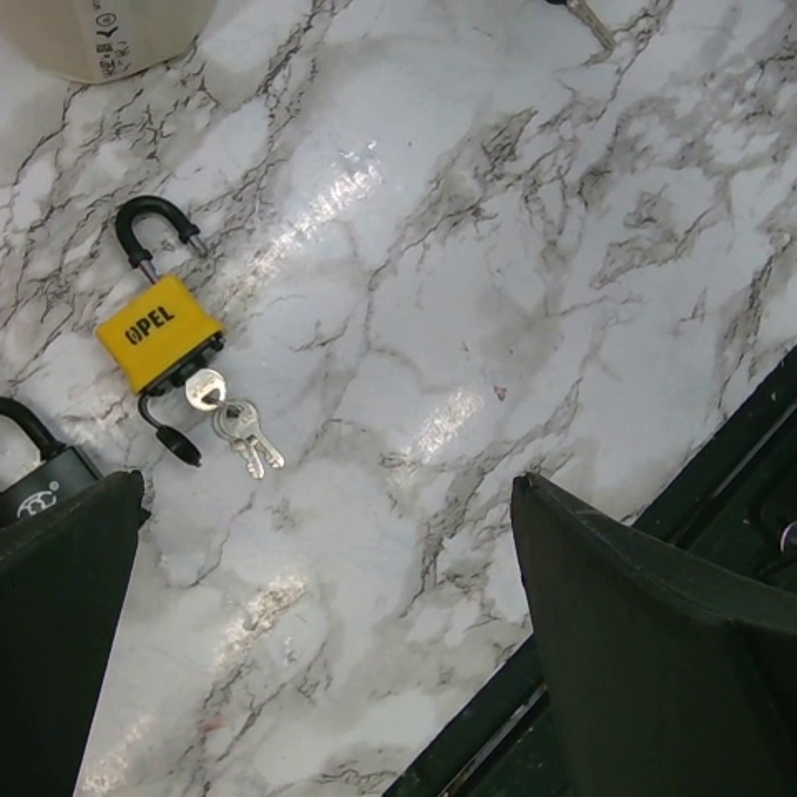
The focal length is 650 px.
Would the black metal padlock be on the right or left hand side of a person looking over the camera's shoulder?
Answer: left
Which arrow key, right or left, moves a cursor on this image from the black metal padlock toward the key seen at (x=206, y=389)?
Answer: right
